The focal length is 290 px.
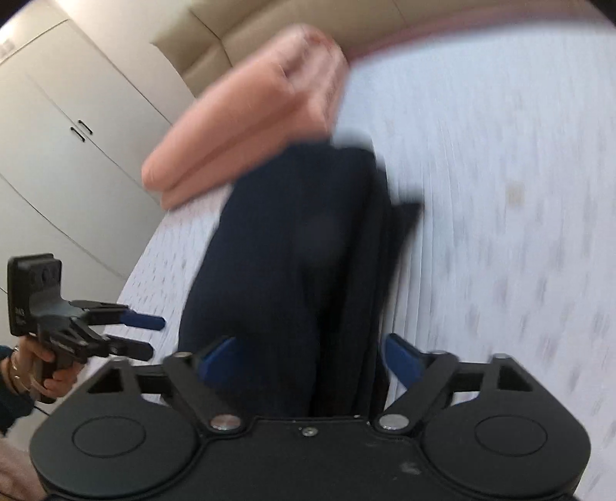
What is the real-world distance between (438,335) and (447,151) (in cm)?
24.7

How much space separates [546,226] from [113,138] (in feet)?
5.540

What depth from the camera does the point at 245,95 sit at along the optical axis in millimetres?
457

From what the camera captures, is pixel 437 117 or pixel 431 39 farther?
pixel 431 39

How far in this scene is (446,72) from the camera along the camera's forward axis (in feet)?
1.502

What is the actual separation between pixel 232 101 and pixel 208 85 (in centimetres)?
68.5

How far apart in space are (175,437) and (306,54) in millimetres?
691

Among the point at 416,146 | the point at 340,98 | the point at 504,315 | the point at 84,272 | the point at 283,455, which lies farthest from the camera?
the point at 84,272

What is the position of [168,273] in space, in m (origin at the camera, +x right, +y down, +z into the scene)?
(-0.293, 0.000, 0.577)

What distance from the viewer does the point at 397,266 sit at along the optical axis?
279mm

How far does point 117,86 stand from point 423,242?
176.1 centimetres

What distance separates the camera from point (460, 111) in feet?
1.196

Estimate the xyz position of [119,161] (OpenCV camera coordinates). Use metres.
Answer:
(-0.964, -0.568, 1.208)

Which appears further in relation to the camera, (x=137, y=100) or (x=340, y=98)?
(x=137, y=100)

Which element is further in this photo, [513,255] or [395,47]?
[395,47]

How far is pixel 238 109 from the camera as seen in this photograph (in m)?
0.480

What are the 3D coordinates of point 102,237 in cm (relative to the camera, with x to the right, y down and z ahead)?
(-98.0, -16.9, 115.7)

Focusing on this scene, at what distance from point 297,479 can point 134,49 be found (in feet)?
6.224

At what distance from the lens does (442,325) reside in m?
0.221

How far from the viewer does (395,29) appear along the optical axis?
2.074 feet

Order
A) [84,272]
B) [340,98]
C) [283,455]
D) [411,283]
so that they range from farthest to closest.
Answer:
[84,272]
[340,98]
[411,283]
[283,455]

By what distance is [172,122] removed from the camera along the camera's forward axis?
4.728 feet

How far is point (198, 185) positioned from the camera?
2.259 feet
